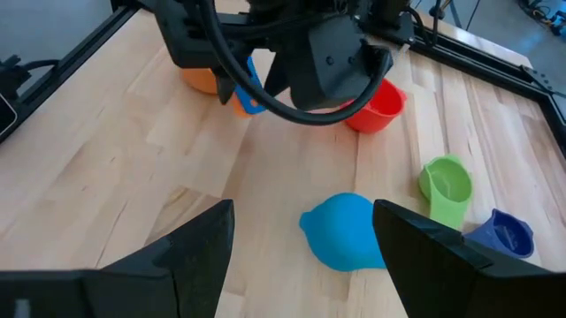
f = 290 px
For the fingertips to meet the light blue cup at (337,225), what sideways, vertical and forward/back shift is required?
Options: 1.6 in to the right, 3.5 in up and 5.0 in forward | 1.6 in to the left, 3.5 in down and 5.0 in forward | 1.6 in to the left, 3.5 in up and 5.0 in forward | 1.6 in to the right, 3.5 in down and 5.0 in forward
-> 1.6 in to the right, 3.5 in down and 5.0 in forward
So is the green cup at (445,180) left of the fingers, or right of them?
Options: left | right
-> right
Estimate the distance between the camera and the green cup at (445,180).
Options: 8.7 in | 5.5 in | 14.0 in
-> 14.0 in
